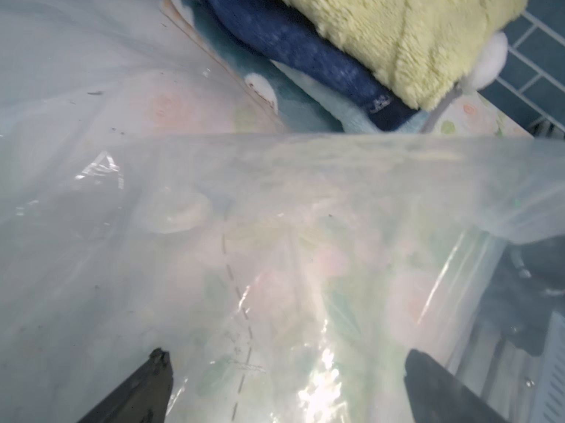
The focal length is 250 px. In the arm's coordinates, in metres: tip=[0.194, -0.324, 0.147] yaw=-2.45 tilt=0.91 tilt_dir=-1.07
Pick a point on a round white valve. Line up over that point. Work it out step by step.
Round white valve: pixel (171, 213)
Going straight down, the gripper lands at: (251, 342)
Offset right in the image ≈ -0.084 m
Offset up in the image ≈ 0.107 m
Image right, in the arm's axes = (cos(yaw), sin(yaw)) = (cos(-2.45), sin(-2.45)) = (-0.770, -0.638)
Image up, in the arm's axes = (-sin(yaw), cos(yaw)) = (0.638, -0.770)
Move = offset right × image right + offset up × image up = -0.084 × (-0.770, -0.638) + 0.107 × (0.638, -0.770) = (0.133, -0.029) m
Goal = tip + move = (0.194, -0.324) + (0.133, -0.029) = (0.327, -0.353) m
Distance to move = √(0.133² + (-0.029)²) = 0.136 m
Lined up already (within 0.02 m)? 0.136 ≥ 0.02, so no
